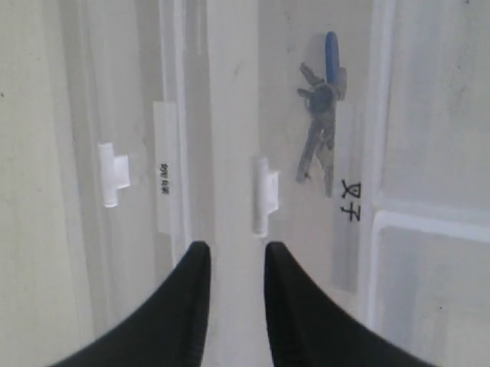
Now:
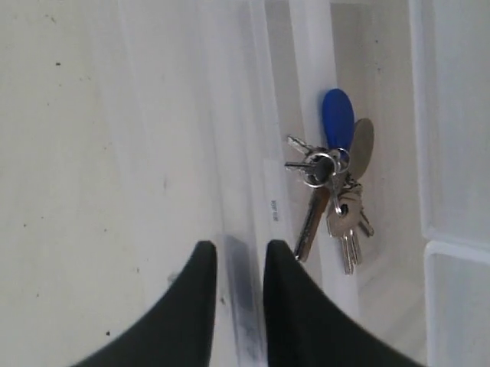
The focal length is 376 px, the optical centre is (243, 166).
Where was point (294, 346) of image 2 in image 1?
on the gripper
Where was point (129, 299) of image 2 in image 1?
out of view
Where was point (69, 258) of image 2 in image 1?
out of view
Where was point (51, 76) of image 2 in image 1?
out of view
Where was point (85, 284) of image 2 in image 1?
out of view
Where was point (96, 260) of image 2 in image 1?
out of view
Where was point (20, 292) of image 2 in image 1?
out of view
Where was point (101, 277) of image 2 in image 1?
out of view
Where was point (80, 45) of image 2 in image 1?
out of view
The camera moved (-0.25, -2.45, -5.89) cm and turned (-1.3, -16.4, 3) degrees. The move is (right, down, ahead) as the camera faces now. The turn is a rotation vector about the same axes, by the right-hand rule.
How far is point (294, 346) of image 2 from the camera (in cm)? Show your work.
Same point in image 1: it moves with the camera, so can't triangulate
Depth by eye ≈ 6.7 cm
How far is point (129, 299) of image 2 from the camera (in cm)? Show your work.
Same point in image 1: out of view, so can't triangulate
Depth by eye ≈ 22.9 cm
